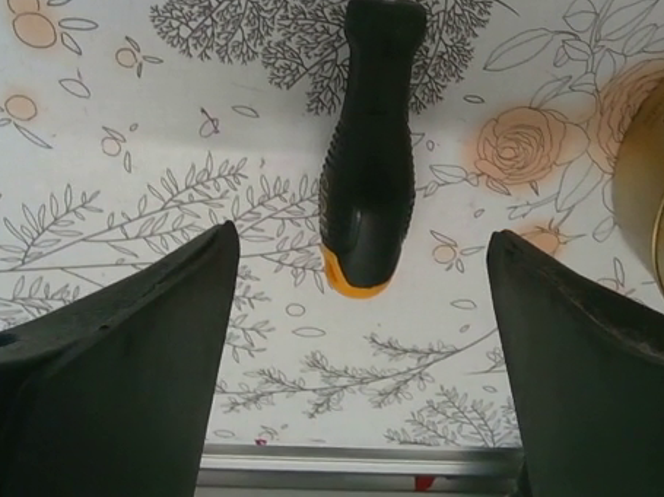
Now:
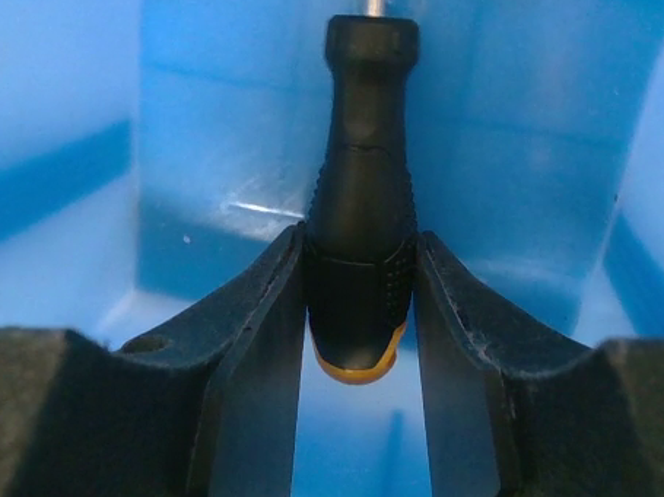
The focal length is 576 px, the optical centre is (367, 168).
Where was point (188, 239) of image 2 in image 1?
out of view
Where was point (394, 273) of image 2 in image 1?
moved
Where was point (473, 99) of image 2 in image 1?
out of view
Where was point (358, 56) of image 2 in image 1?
moved
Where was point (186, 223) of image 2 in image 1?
out of view
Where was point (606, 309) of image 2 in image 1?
out of view
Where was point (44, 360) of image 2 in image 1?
on the gripper
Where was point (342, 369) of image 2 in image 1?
moved
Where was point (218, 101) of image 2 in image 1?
out of view
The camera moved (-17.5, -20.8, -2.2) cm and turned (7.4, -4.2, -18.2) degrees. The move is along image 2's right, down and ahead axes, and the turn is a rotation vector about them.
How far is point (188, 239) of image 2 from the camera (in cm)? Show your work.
In image 1: out of view, so can't triangulate
Depth ≈ 16.1 cm
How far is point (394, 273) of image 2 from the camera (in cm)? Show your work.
In image 1: it moved, so can't triangulate
Depth ≈ 12.8 cm
